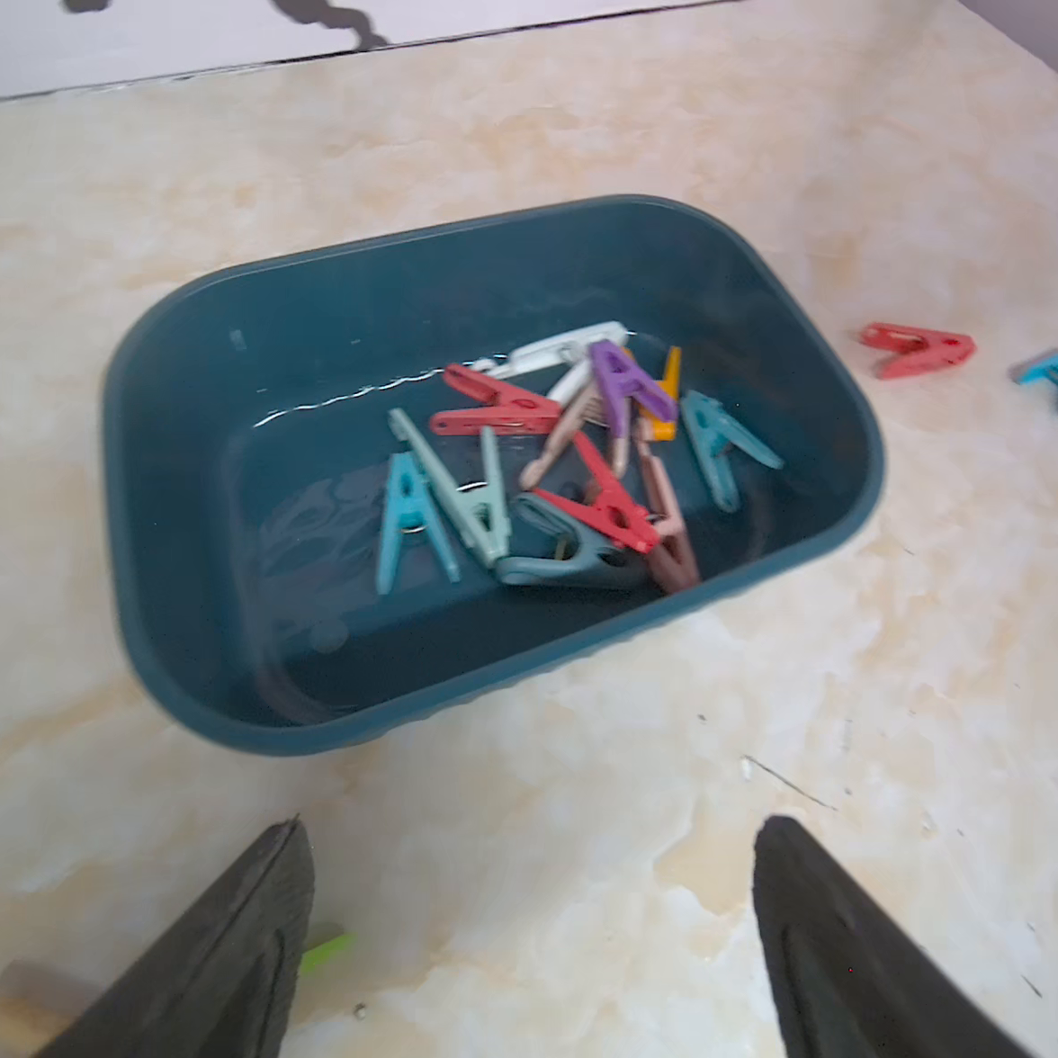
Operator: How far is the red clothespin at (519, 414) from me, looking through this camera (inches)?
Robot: 10.3 inches.
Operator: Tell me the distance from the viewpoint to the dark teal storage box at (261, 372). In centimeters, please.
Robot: 24.4 centimeters.
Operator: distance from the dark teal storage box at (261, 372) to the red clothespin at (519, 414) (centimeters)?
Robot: 10.7 centimeters.
